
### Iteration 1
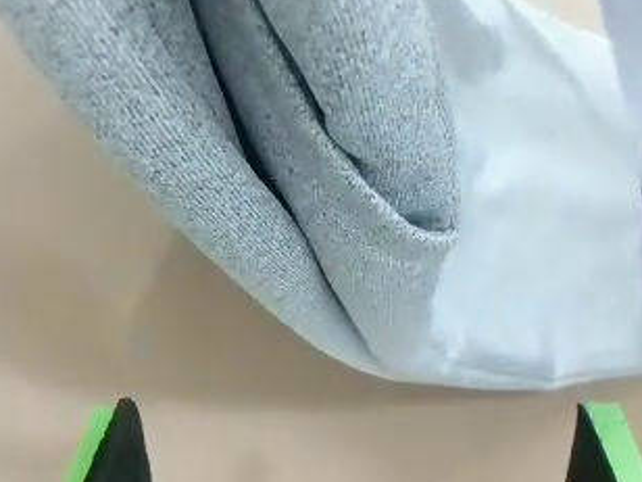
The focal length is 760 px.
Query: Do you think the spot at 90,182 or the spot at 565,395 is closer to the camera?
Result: the spot at 90,182

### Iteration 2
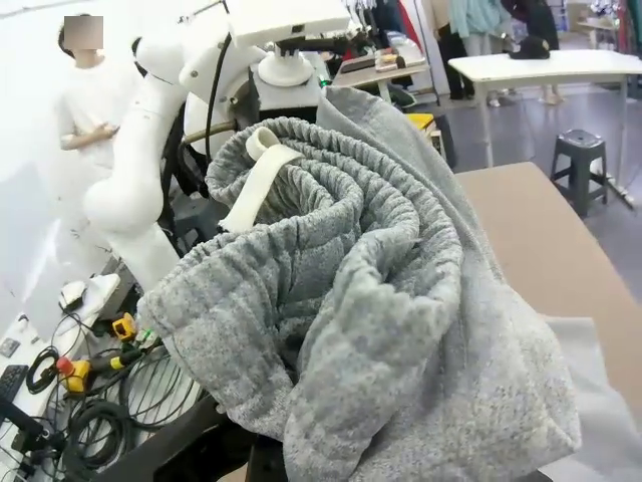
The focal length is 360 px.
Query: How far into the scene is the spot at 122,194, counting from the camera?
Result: 600 mm
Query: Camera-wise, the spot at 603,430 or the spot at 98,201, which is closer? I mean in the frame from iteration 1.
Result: the spot at 603,430
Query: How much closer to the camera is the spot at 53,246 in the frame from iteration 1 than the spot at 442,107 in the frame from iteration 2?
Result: 3310 mm
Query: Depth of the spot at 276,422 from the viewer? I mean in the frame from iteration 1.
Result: 376 mm
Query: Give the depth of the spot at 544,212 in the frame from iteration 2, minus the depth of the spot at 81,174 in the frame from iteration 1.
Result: 170 mm
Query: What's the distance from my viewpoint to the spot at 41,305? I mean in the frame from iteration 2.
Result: 666 mm
